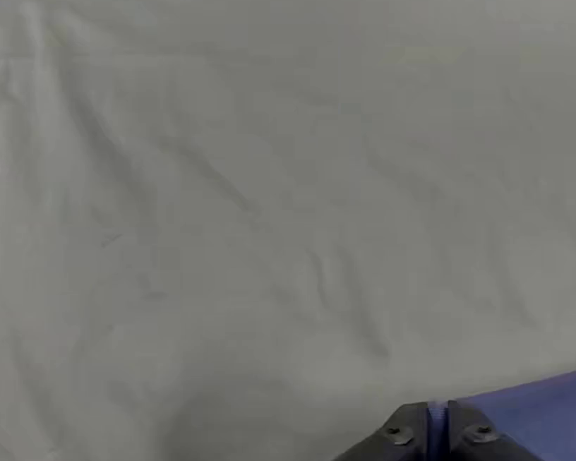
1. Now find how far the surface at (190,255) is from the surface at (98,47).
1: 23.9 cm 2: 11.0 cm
1
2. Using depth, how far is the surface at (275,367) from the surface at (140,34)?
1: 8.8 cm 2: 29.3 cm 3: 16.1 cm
2
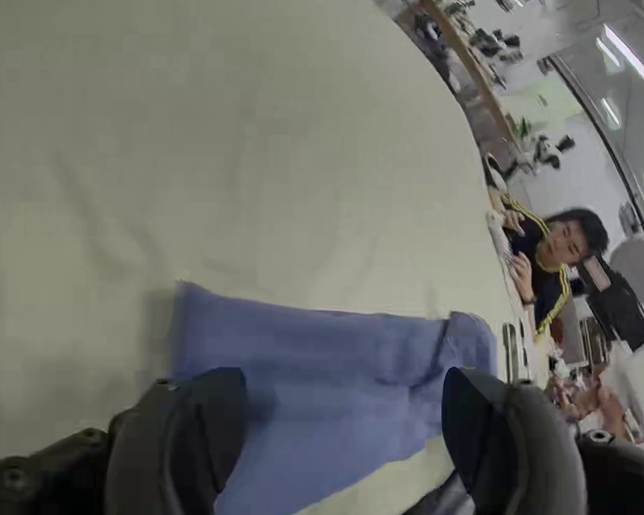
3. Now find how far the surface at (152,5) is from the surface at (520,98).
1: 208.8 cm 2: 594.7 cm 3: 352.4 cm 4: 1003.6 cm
2
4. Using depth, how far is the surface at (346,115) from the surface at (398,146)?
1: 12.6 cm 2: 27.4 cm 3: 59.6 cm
1
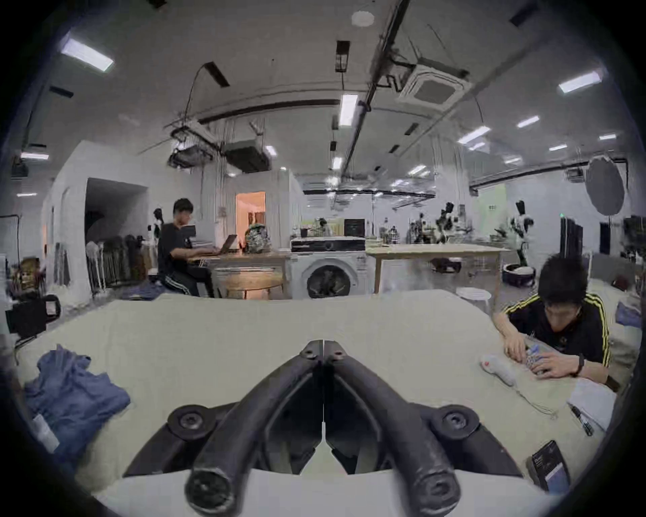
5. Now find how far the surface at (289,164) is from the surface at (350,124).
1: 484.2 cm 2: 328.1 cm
1
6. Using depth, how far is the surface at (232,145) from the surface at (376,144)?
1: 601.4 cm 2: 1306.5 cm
1
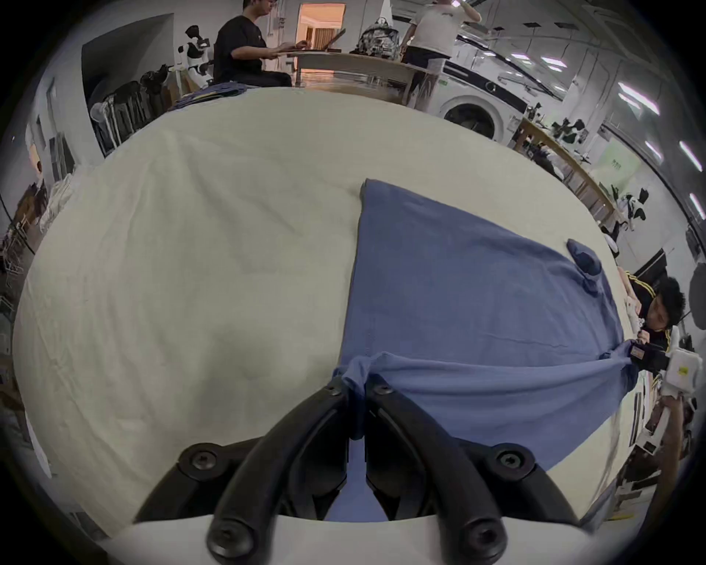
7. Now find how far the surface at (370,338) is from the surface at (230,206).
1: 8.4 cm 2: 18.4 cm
2
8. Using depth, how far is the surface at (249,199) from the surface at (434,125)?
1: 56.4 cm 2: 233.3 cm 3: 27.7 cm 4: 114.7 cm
1
